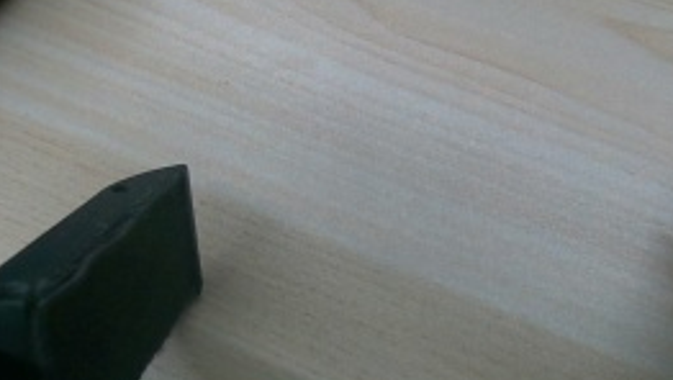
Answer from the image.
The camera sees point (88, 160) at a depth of five inches.
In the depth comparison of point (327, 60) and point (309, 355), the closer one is point (309, 355).
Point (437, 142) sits four inches from the camera.
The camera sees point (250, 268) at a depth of four inches.
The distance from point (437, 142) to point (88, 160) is three inches.
